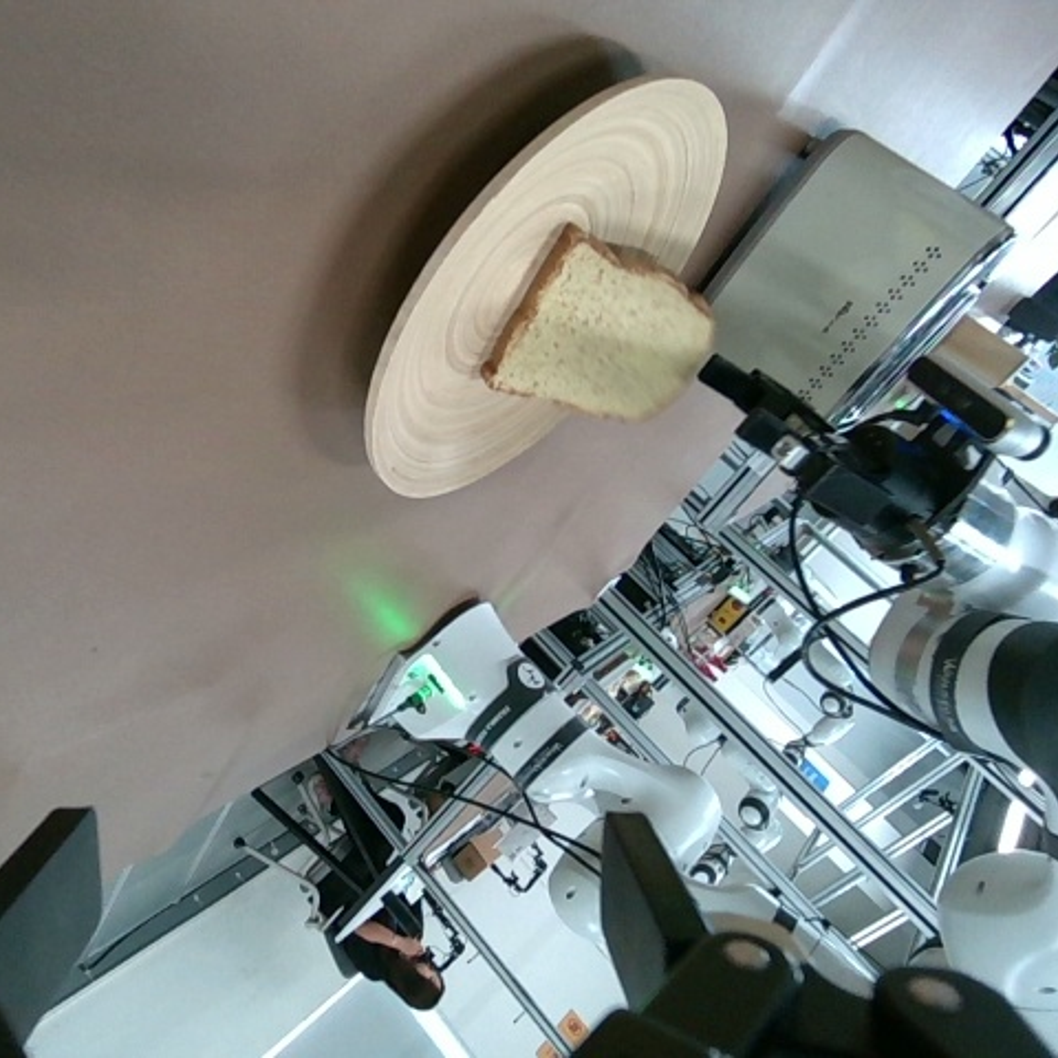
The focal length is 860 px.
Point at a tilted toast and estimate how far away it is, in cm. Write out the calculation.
Pixel: (596, 331)
Opposite edges: (576, 408), (637, 252)
Apparent size = √((637 − 576)² + (408 − 252)²) = 168 px
Real size ≈ 12.4 cm
Depth = focal length × real size ÷ apparent size = 860 × 12.4 ÷ 168 = 63.5 cm
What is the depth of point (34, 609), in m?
0.47
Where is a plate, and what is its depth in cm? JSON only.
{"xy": [463, 397], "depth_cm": 59.4}
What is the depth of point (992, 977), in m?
0.56
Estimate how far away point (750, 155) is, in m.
0.68
